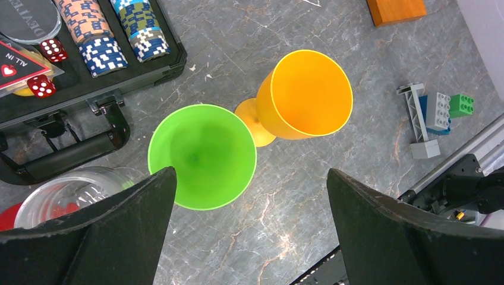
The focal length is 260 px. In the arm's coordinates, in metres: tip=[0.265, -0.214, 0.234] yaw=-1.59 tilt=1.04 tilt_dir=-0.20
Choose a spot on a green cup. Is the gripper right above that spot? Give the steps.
Green cup: at (202, 142)
Where the gripper would land: (222, 176)
Error right in the image ≈ -0.017 m
Error up in the image ≈ 0.037 m
Image right, in the arm's axes = (cos(yaw), sin(yaw)) = (cos(-1.59), sin(-1.59)) = (-0.019, -1.000)
Image up, in the arm's axes = (-sin(yaw), cos(yaw)) = (1.000, -0.019)
Move = error right × image right + error up × image up = -0.017 × (-0.019, -1.000) + 0.037 × (1.000, -0.019) = (0.037, 0.016) m
Goal = tip + move = (0.265, -0.214) + (0.037, 0.016) = (0.302, -0.198) m
Distance to move = √(0.037² + 0.016²) = 0.040 m
Lined up (within 0.02 m)? 0.040 ≥ 0.02, so no
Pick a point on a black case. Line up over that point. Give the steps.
Black case: at (84, 91)
Where the gripper would land: (222, 176)
Error right in the image ≈ -0.141 m
Error up in the image ≈ 0.091 m
Image right, in the arm's axes = (cos(yaw), sin(yaw)) = (cos(-1.59), sin(-1.59)) = (-0.019, -1.000)
Image up, in the arm's axes = (-sin(yaw), cos(yaw)) = (1.000, -0.019)
Move = error right × image right + error up × image up = -0.141 × (-0.019, -1.000) + 0.091 × (1.000, -0.019) = (0.094, 0.139) m
Goal = tip + move = (0.265, -0.214) + (0.094, 0.139) = (0.359, -0.075) m
Distance to move = √(0.094² + 0.139²) = 0.168 m
Already lined up (within 0.02 m)? 0.168 ≥ 0.02, so no
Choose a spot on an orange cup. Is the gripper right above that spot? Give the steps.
Orange cup: at (299, 109)
Where the gripper would land: (222, 176)
Error right in the image ≈ 0.098 m
Error up in the image ≈ 0.080 m
Image right, in the arm's axes = (cos(yaw), sin(yaw)) = (cos(-1.59), sin(-1.59)) = (-0.019, -1.000)
Image up, in the arm's axes = (-sin(yaw), cos(yaw)) = (1.000, -0.019)
Move = error right × image right + error up × image up = 0.098 × (-0.019, -1.000) + 0.080 × (1.000, -0.019) = (0.078, -0.100) m
Goal = tip + move = (0.265, -0.214) + (0.078, -0.100) = (0.343, -0.314) m
Distance to move = √(0.078² + (-0.100)²) = 0.127 m
Lined up (within 0.02 m)? 0.127 ≥ 0.02, so no
